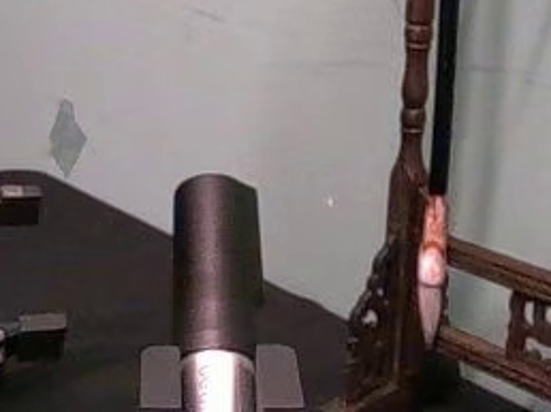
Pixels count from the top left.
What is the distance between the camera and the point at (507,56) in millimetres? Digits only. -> 433
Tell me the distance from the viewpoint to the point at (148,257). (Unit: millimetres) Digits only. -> 644
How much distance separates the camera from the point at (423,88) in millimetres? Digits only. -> 393
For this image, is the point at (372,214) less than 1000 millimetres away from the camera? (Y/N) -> Y
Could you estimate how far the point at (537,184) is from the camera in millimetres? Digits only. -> 441
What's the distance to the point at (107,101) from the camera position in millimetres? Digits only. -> 723
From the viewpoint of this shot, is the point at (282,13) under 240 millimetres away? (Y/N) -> N
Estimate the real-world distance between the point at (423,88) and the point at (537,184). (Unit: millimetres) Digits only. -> 90
